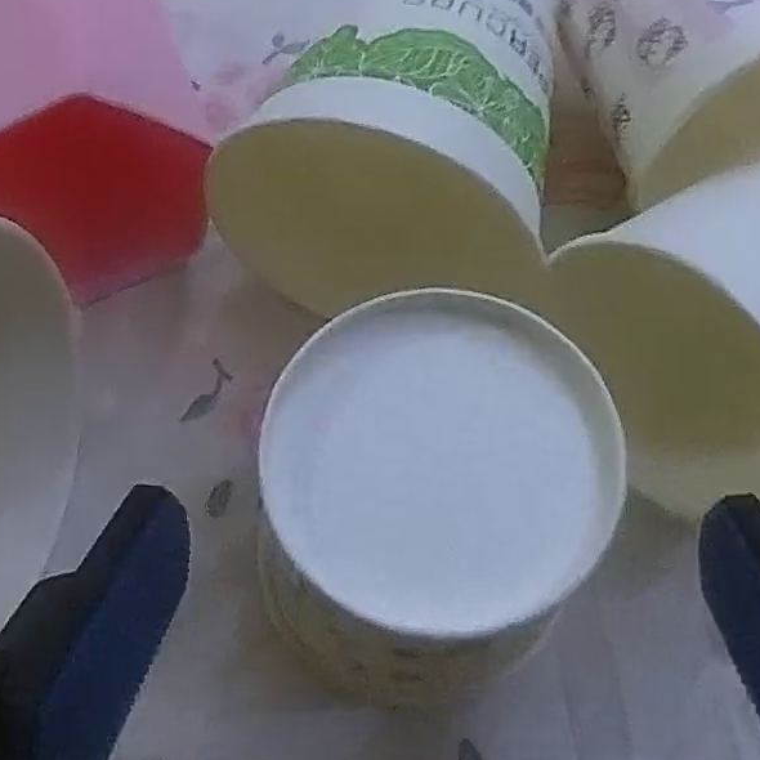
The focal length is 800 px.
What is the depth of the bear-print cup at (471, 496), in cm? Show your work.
Actual span ~ 5.3 cm
Opposite edges: (260, 499), (627, 494)
Apparent span = sqrt((627 - 260)**2 + (499 - 494)**2) = 367 px
Depth = focal length * actual span / apparent span = 800 * 5.3 / 367 = 11.6 cm
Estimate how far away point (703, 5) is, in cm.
16.3
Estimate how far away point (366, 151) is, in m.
0.139
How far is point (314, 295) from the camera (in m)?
0.185
